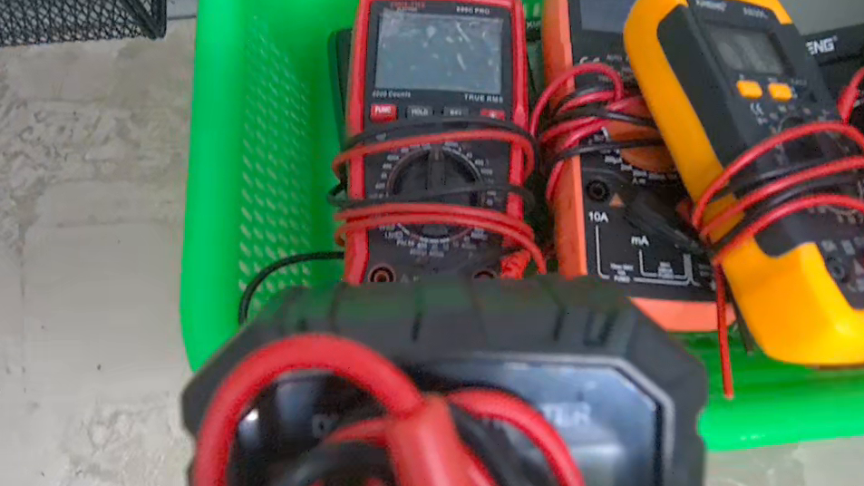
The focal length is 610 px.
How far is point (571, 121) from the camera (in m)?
0.249
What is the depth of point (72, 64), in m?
0.357
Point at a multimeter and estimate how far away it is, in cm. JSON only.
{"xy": [827, 273], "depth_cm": 17.9}
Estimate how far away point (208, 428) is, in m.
0.071
